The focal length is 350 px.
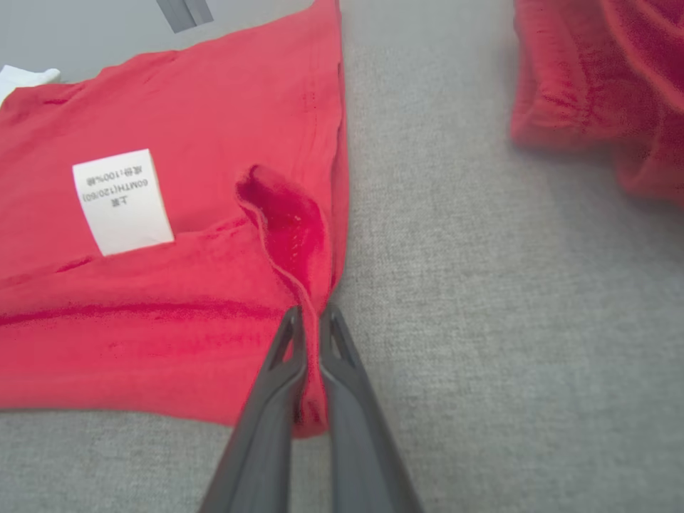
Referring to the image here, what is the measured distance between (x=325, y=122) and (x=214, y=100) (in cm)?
8.1

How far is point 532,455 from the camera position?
87 millimetres

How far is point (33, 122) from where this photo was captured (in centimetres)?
23.4

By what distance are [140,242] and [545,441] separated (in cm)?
14.3

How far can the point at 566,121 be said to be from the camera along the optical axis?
120 mm

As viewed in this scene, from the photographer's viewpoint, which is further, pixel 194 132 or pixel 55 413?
pixel 194 132

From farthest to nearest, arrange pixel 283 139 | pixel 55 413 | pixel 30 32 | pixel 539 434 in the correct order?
pixel 30 32 > pixel 283 139 > pixel 55 413 > pixel 539 434

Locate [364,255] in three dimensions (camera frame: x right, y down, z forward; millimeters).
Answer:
(8, 0, 126)

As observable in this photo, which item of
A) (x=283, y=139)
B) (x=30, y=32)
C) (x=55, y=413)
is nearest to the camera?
(x=55, y=413)

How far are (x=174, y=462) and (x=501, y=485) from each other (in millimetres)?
92

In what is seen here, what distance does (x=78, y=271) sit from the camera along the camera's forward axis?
13.9 cm

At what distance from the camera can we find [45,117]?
0.764 ft

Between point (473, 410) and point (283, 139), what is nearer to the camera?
point (473, 410)

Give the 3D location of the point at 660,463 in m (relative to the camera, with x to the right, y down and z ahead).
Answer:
(0.074, 0.048, 0.082)

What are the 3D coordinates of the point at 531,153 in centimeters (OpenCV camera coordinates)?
(6.9, -3.7, 13.8)

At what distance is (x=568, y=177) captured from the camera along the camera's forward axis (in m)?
0.129

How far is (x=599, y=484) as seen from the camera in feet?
0.268

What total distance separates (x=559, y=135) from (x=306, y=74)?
0.129 metres

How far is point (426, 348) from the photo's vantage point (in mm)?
106

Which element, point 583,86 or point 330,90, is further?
point 330,90

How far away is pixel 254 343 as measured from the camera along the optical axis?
11.4 centimetres

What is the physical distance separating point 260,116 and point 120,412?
14.9cm

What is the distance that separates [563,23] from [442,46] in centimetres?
6.4
